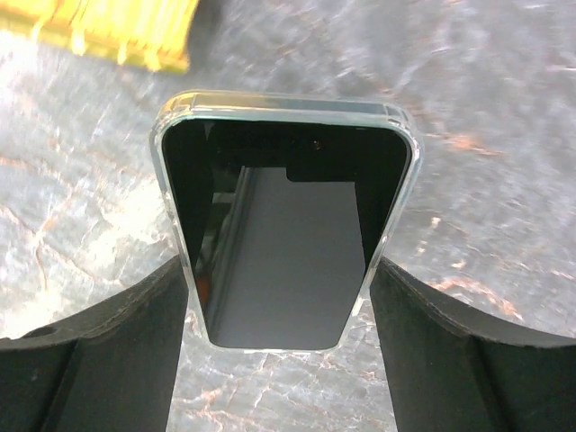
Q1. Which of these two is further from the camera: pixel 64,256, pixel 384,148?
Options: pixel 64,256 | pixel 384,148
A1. pixel 64,256

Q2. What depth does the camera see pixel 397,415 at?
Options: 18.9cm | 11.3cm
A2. 11.3cm

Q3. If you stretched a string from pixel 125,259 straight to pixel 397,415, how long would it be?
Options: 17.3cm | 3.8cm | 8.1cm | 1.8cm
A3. 17.3cm

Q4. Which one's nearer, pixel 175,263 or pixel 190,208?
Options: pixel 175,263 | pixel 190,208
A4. pixel 190,208

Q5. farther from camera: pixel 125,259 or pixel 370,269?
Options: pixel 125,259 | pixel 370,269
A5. pixel 125,259

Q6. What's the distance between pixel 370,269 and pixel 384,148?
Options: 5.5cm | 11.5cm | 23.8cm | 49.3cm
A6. 5.5cm

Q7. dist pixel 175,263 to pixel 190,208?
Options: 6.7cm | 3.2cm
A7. 3.2cm

